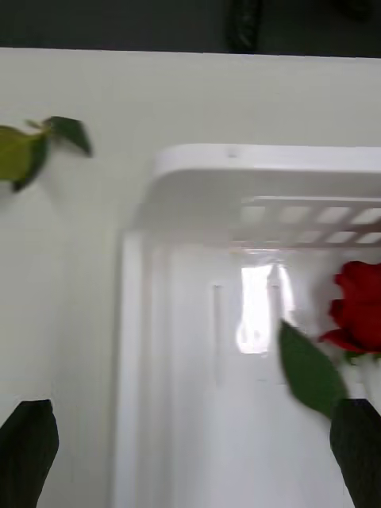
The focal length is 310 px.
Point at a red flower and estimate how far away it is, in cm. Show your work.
Position in the image: (361, 305)
Edges: (350, 262), (350, 352)
Size in the image = 352 - 262 = 90 px
True size: about 6.5 cm
Distance from the camera = focal length * true size / size in the image = 310 * 6.5 / 90 = 22.4 cm
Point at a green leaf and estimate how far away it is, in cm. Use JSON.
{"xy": [310, 371], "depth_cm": 22.3}
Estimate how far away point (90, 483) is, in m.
0.224
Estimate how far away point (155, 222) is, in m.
0.213
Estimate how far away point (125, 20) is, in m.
1.231
